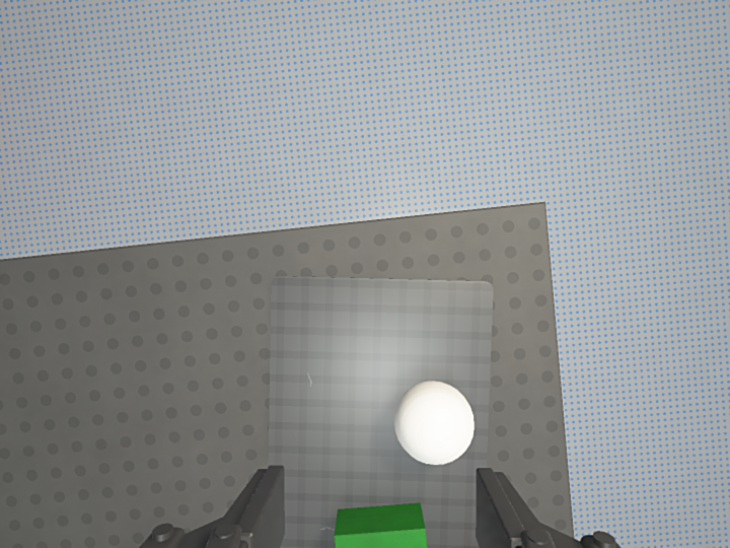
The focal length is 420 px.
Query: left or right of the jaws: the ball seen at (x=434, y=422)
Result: right
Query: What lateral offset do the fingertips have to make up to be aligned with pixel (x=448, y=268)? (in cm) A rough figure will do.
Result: right by 6
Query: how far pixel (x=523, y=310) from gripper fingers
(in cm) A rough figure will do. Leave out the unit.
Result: 29
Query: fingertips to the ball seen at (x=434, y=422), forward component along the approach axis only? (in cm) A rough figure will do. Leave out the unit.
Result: 19
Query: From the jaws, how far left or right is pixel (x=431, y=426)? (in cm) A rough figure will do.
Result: right by 4
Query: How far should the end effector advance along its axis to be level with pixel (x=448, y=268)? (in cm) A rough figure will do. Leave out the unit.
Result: 25
